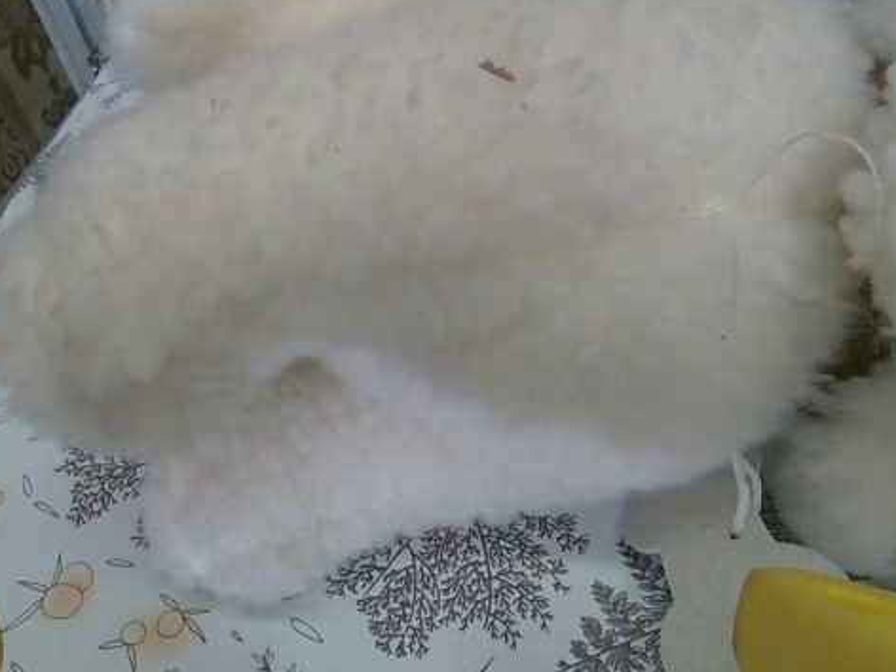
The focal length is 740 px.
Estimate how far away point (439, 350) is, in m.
0.113
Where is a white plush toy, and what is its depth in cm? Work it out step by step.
Location: (448, 238)
Edges: (48, 188), (840, 332)
Apparent span = √((840 - 48)² + (332 - 188)²) = 805 px
Real span ≈ 11.6 cm
Depth = focal length · real span / apparent span = 740 · 11.6 / 805 = 10.7 cm
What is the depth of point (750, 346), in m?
0.107
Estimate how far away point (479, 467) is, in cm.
14.1
